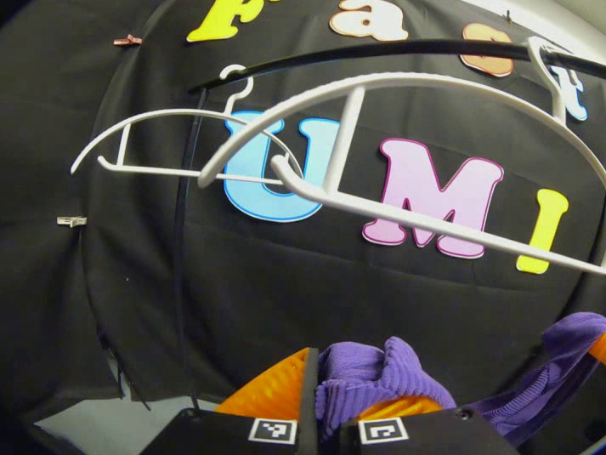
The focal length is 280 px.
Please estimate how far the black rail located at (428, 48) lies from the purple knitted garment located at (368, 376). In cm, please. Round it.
~26 centimeters
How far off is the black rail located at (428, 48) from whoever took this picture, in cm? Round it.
~16 centimeters
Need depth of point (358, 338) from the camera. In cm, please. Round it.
~72 centimeters
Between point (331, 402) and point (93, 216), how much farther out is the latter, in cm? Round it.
~63 centimeters
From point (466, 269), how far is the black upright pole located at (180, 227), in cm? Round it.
~69 centimeters
